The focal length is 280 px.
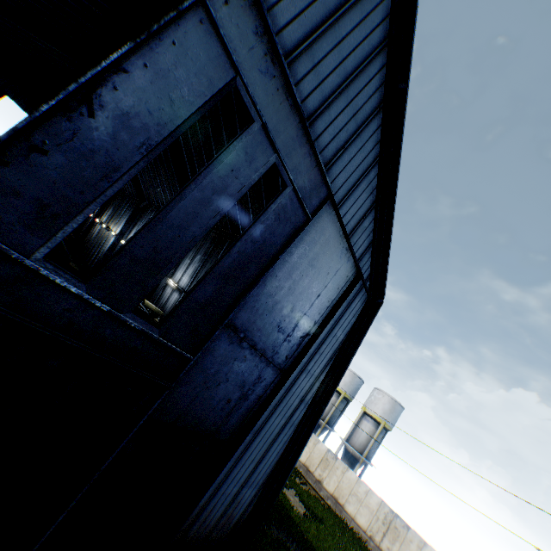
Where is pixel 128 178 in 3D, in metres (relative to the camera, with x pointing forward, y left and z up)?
(4.21, 2.24, 1.48)

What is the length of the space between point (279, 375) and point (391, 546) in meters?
25.0

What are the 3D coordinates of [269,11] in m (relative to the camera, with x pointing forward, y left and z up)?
(4.98, 0.10, 4.77)

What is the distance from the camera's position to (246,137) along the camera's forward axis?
17.3 feet

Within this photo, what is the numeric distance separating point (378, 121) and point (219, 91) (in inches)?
211

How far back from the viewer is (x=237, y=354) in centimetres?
724

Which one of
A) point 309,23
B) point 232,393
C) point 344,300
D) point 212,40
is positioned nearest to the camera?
point 212,40

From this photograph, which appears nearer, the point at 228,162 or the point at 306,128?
the point at 228,162

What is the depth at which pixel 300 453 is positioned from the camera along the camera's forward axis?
428 inches

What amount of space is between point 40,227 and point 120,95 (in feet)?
6.95

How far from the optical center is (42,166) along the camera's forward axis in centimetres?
354

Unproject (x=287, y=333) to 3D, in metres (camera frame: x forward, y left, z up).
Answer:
(8.39, -0.35, -1.77)

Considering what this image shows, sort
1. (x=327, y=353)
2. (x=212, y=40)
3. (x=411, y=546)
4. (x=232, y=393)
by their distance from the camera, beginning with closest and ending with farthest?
(x=212, y=40), (x=232, y=393), (x=327, y=353), (x=411, y=546)

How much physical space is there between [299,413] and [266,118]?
389 inches

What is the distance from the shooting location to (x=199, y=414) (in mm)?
7031

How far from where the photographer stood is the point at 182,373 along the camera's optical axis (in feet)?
19.7

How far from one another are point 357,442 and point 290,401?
2931 cm

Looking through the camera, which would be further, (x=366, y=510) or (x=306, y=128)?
(x=366, y=510)

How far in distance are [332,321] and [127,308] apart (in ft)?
23.1

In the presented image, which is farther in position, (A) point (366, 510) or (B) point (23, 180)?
(A) point (366, 510)

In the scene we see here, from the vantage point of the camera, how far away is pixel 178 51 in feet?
13.5

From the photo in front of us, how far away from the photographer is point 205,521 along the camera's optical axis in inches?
344

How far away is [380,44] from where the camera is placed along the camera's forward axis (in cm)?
710
